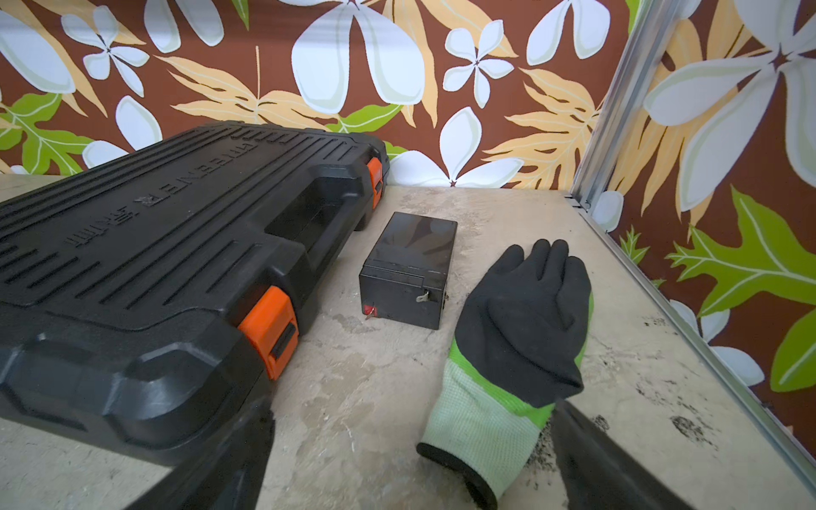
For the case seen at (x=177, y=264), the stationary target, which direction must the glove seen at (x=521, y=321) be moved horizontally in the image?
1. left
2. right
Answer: 1
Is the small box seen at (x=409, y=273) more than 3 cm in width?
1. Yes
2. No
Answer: 1
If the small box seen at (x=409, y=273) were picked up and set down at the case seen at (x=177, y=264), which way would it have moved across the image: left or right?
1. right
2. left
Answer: 2
